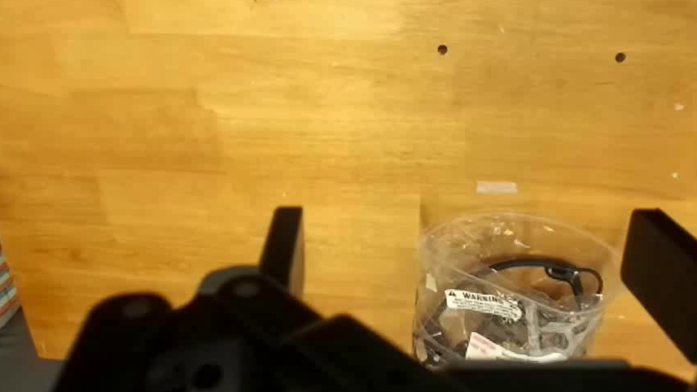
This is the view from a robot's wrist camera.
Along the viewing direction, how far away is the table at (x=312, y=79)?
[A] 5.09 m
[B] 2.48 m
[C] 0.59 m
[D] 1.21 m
[C] 0.59 m
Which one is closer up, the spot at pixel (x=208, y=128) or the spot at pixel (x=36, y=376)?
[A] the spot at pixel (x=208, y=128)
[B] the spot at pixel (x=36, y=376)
[A] the spot at pixel (x=208, y=128)
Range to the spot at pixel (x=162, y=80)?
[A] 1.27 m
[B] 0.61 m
[B] 0.61 m
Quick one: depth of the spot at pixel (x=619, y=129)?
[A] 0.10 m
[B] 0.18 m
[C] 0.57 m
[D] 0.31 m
[C] 0.57 m
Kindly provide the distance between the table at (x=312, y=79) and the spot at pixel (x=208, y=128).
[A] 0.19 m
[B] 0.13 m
[B] 0.13 m
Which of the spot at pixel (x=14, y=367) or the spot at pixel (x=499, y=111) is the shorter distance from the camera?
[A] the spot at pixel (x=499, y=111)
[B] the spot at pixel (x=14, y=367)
[A] the spot at pixel (x=499, y=111)
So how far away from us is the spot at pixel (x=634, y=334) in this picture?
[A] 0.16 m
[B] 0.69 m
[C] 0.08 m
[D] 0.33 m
[B] 0.69 m
